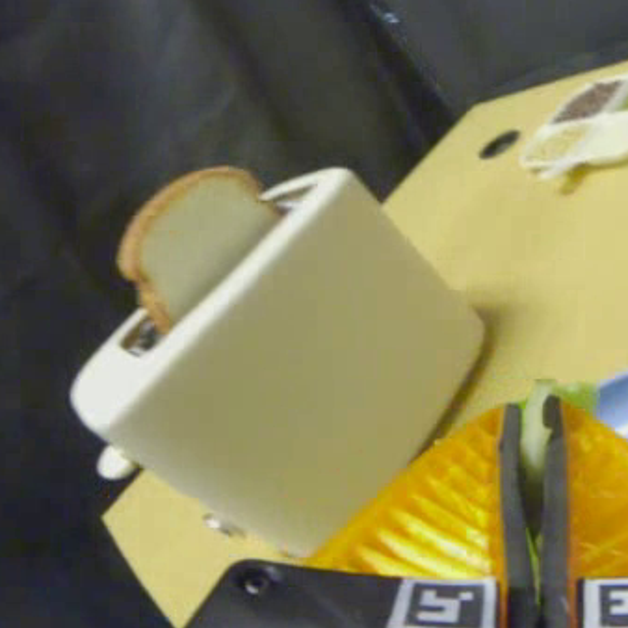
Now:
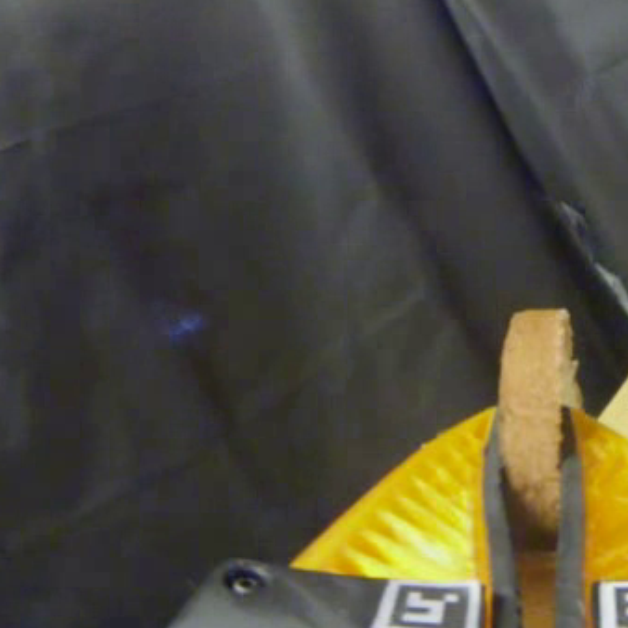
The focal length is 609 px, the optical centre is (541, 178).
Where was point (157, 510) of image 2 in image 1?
[25, 313]
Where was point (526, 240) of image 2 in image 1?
[334, 40]
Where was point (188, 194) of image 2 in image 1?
[37, 39]
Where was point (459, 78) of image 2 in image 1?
out of view
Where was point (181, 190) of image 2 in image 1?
[31, 37]
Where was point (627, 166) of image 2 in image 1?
out of view
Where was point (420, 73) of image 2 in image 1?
out of view
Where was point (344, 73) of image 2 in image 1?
out of view
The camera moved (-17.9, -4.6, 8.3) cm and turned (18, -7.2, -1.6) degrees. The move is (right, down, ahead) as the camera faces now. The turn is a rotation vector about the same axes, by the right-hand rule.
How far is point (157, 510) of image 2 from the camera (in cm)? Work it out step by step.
Same point in image 1: (25, 313)
Lens distortion: too large to triangulate
Depth by eye ≈ 42.4 cm
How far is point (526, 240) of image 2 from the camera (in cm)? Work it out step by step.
Same point in image 1: (334, 40)
Lens distortion: too large to triangulate
Depth by eye ≈ 88.5 cm
